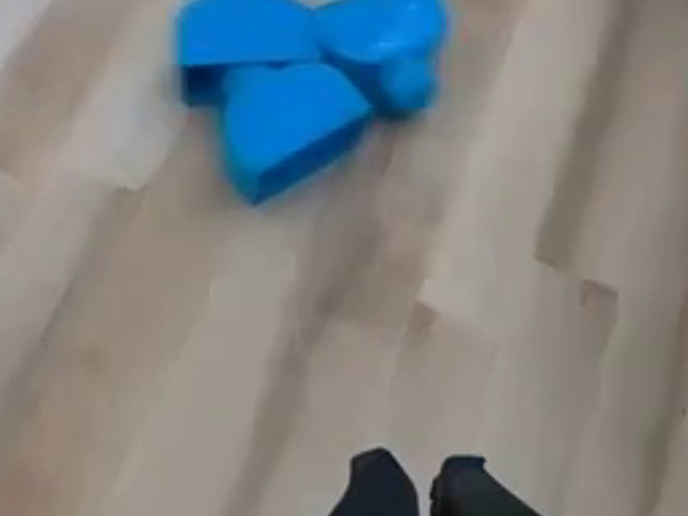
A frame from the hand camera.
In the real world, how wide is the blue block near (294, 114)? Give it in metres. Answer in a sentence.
The true width of the blue block near (294, 114) is 0.064 metres.
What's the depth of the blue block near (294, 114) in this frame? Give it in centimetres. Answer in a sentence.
Measured from the camera, the blue block near (294, 114) is 38.3 centimetres away.
